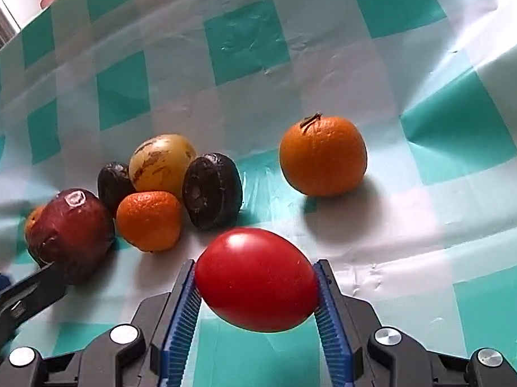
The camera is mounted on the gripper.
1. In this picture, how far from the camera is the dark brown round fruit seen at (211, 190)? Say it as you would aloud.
nineteen centimetres
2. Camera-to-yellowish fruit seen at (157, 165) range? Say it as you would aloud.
twenty centimetres
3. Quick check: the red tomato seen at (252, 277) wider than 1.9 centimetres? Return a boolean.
true
